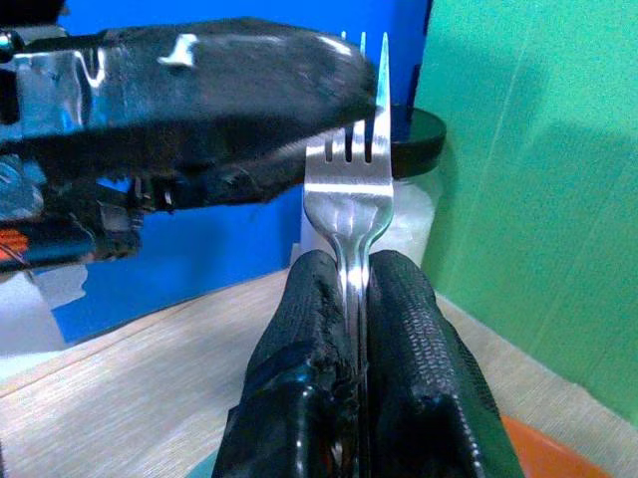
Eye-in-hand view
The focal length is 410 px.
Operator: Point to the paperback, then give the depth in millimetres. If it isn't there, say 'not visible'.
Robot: not visible
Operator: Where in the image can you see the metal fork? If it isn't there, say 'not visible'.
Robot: column 351, row 190
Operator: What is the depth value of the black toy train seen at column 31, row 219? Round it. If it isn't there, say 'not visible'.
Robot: not visible
